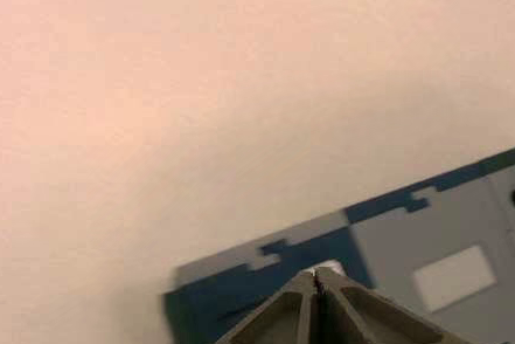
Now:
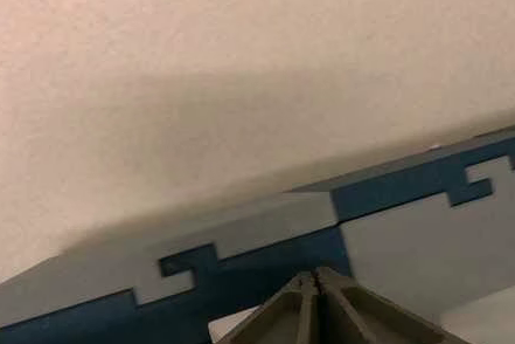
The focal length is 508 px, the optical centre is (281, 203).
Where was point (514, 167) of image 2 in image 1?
[438, 191]
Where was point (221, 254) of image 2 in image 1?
[290, 243]
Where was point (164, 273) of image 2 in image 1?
[264, 254]
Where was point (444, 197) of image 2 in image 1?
[403, 208]
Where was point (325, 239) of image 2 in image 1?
[343, 233]
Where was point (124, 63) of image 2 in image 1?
[205, 171]
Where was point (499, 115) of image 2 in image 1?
hidden
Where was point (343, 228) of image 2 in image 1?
[353, 227]
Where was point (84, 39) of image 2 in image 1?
[181, 159]
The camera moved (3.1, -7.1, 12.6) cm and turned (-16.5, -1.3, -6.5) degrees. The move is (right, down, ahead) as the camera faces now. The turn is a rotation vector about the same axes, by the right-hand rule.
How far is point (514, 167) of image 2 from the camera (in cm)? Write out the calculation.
In image 1: (438, 191)
Lens distortion: small
Without the rotation = (438, 191) rotated by (16.5, 1.3, 6.5) degrees = (467, 59)
Disparity in y = 59 − 167 = -108 px
Pixels from centre = 59 − 203 = -144 px
Depth = (focal length × move down − pixels from centre × move ahead) ÷ disparity = (508 × (-7.1) − (-144) × 12.6) ÷ (-108) = (-3606.8 − (-1814.4)) ÷ (-108) = -1792.4 ÷ (-108) = 16.6 cm
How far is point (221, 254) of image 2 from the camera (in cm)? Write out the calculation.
In image 1: (290, 243)
Lens distortion: small
Without the rotation = (290, 243) rotated by (16.5, 1.3, 6.5) degrees = (306, 97)
Disparity in y = 97 − 254 = -157 px
Pixels from centre = 97 − 203 = -106 px
Depth = (focal length × move down − pixels from centre × move ahead) ÷ disparity = (508 × (-7.1) − (-106) × 12.6) ÷ (-157) = (-3606.8 − (-1335.6)) ÷ (-157) = -2271.2 ÷ (-157) = 14.5 cm
